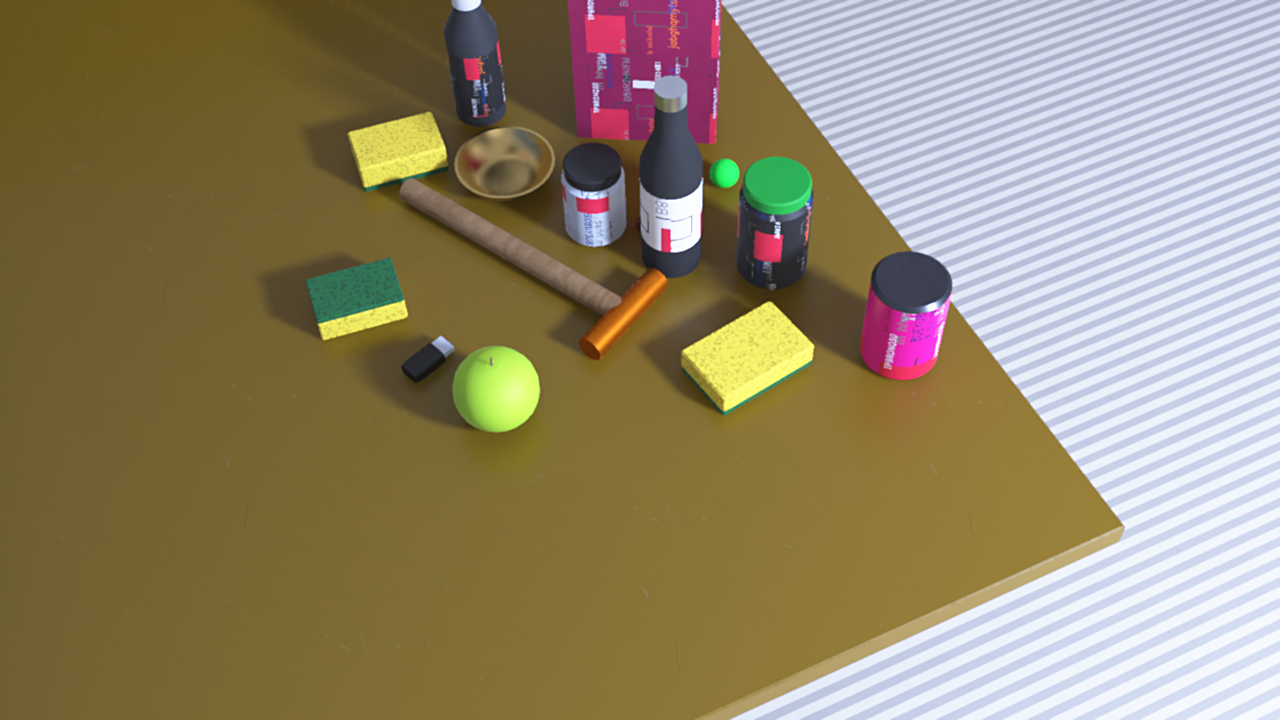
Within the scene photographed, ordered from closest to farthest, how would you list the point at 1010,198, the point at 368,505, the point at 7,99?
the point at 368,505, the point at 7,99, the point at 1010,198

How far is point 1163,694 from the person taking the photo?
2.086 m

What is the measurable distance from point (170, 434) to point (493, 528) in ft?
1.076

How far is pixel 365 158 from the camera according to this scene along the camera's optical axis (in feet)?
5.247

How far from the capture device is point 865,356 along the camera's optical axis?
1458mm

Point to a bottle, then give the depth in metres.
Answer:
(671,185), 1.431 metres

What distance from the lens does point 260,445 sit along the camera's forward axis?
1.425 metres

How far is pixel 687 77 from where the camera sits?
157.7cm

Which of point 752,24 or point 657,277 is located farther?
point 752,24

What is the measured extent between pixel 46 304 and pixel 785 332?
74.0 centimetres

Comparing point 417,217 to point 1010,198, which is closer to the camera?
point 417,217

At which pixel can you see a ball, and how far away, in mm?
(724, 173), 1588 mm

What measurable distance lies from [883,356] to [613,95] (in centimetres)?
41.5

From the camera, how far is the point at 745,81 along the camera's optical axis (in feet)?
5.608

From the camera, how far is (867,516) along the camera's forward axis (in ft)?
4.483

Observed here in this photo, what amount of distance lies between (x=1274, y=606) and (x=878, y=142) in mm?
1045

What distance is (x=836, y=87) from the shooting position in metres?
2.819

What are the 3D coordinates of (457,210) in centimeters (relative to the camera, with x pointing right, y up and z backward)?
(-18.7, 15.3, -156.5)

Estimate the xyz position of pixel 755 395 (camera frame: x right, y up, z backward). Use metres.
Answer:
(0.109, -0.034, -1.443)
